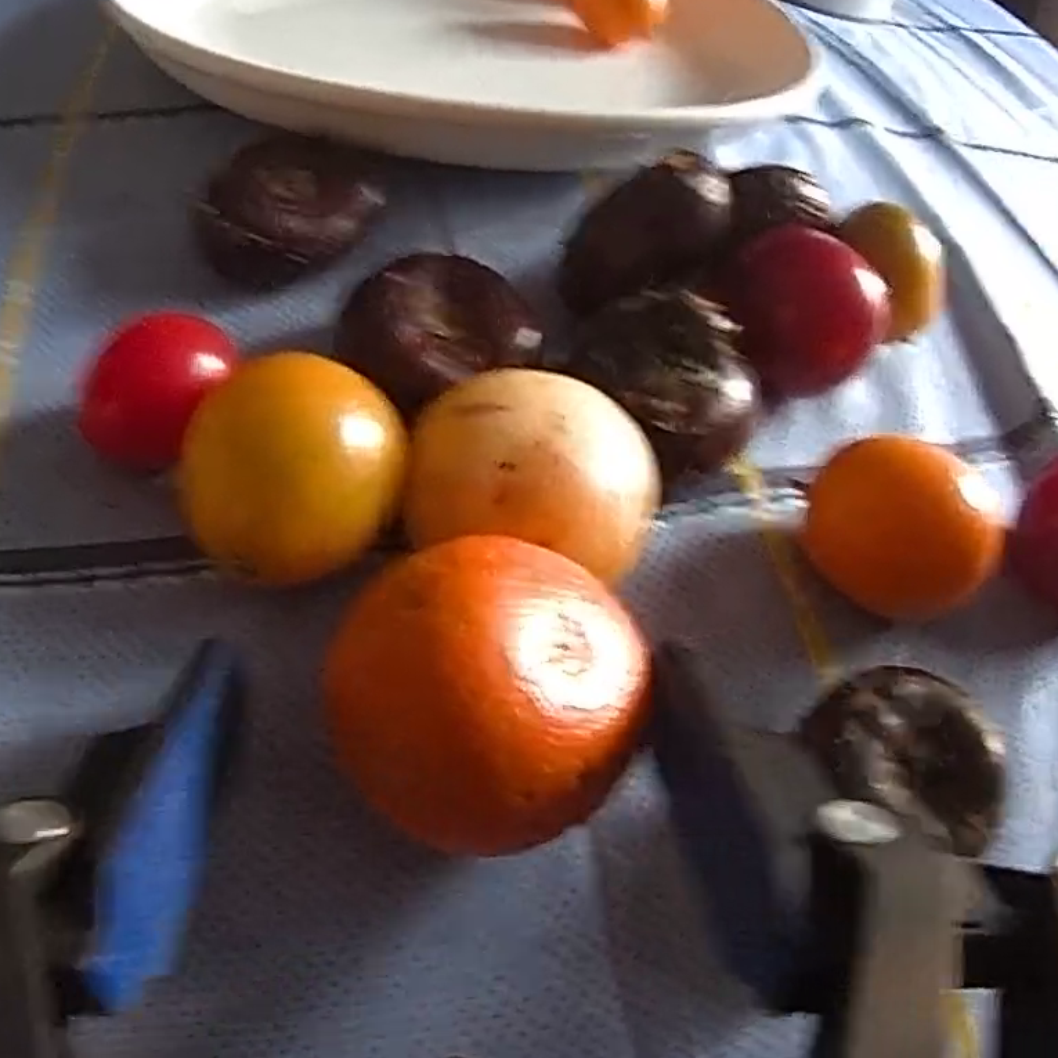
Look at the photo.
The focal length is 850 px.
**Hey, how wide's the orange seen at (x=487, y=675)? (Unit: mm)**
Approx. 40 mm.

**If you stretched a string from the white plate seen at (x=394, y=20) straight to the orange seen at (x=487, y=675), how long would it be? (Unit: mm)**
Approx. 281 mm.

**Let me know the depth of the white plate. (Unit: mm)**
Approx. 301 mm.

